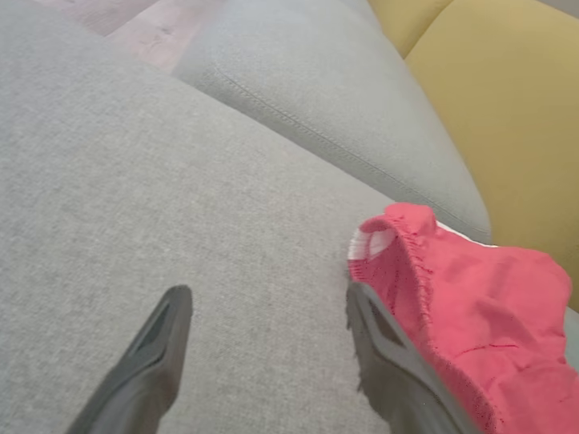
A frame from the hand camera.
**Tell me the distance from the camera to the point at [66, 226].**
16.5 cm

**What's the depth of the point at [450, 34] in this frame?**
127.4 cm

**Farther one, the point at [109, 154] or the point at [213, 131]?**
the point at [213, 131]

**Does the point at [425, 300] or the point at [540, 111] sit farther from the camera?**
the point at [540, 111]

**Tell me how far into the scene the point at [404, 235] sits, measured from the camera.**
21.7 cm

